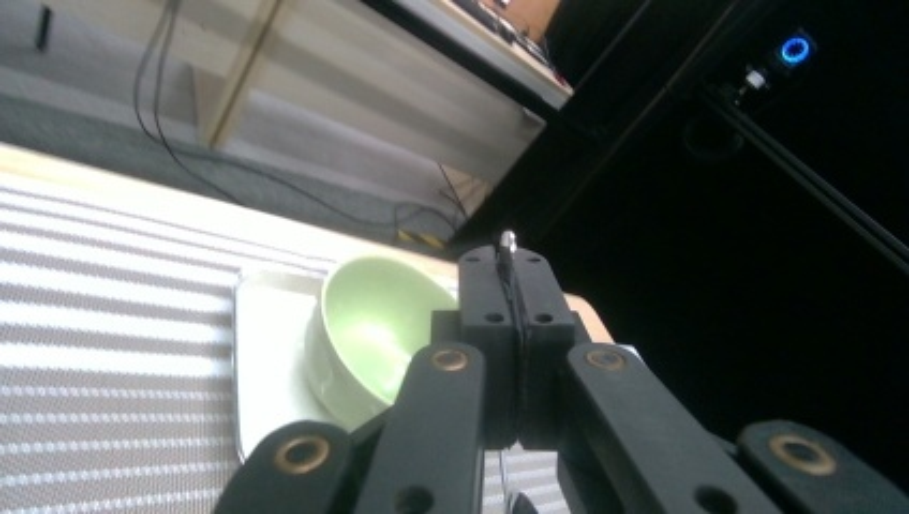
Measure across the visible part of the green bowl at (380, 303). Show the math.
Real span ~ 10.5 cm
Edge pixels: (321, 399), (408, 267)
Span in the image = sqrt((408 - 321)**2 + (399 - 267)**2) = 158 px
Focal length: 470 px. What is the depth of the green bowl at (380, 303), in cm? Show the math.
Distance from the camera = focal length * real span / span in the image = 470 * 10.5 / 158 = 31.2 cm
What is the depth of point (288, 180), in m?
1.576
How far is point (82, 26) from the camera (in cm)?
141.2
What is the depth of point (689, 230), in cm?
146.0
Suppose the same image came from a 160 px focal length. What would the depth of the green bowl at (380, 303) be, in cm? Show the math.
Distance from the camera = focal length * real span / span in the image = 160 * 10.5 / 158 = 10.6 cm
